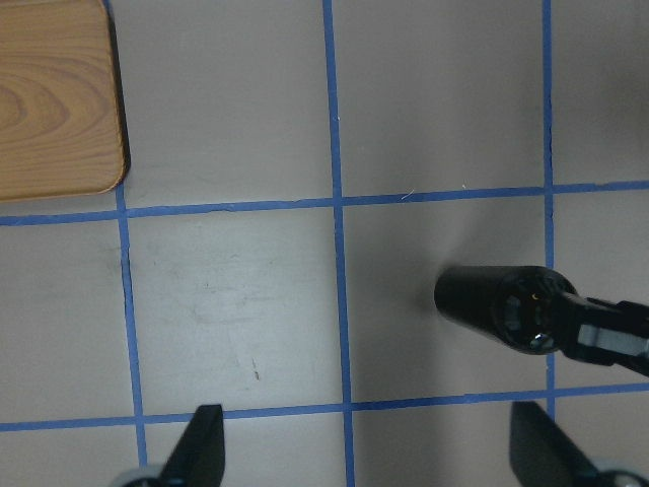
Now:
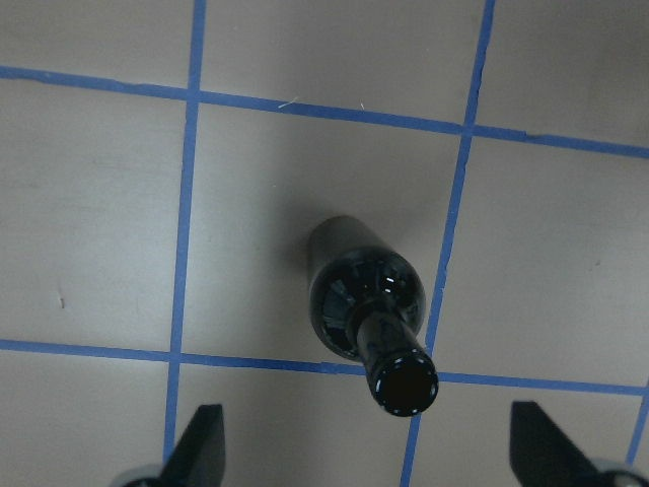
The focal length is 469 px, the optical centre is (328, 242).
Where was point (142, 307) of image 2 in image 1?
[317, 369]
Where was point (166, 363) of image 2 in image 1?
[341, 413]
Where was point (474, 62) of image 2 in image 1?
[543, 139]
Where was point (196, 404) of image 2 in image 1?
[368, 444]
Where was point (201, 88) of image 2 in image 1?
[343, 195]
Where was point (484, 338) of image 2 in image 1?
hidden
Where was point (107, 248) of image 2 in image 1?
[286, 326]
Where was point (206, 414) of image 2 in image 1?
on the gripper
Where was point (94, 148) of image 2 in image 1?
[270, 252]
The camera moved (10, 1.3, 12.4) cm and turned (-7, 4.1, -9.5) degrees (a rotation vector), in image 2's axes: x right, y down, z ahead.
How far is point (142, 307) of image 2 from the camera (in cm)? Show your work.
In image 1: (317, 369)
Lens distortion: small
Without the rotation = (317, 369) rotated by (7, -4.1, 9.5) degrees = (268, 304)
Disparity in x = 268 - 142 = 126 px
Pixels from centre = 268 - 328 = -60 px
Depth = (focal length · move right - pixels from centre · move ahead) / disparity = (469 · 10 - (-60) · 12.4) / 126 = (4690 - (-744)) / 126 = 5434 / 126 = 43.1 cm
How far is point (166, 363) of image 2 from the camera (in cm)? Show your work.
In image 1: (341, 413)
Lens distortion: small
Without the rotation = (341, 413) rotated by (7, -4.1, 9.5) degrees = (285, 348)
Disparity in x = 285 - 166 = 119 px
Pixels from centre = 285 - 328 = -43 px
Depth = (focal length · move right - pixels from centre · move ahead) / disparity = (469 · 10 - (-43) · 12.4) / 119 = (4690 - (-533.2)) / 119 = 5223.2 / 119 = 43.9 cm
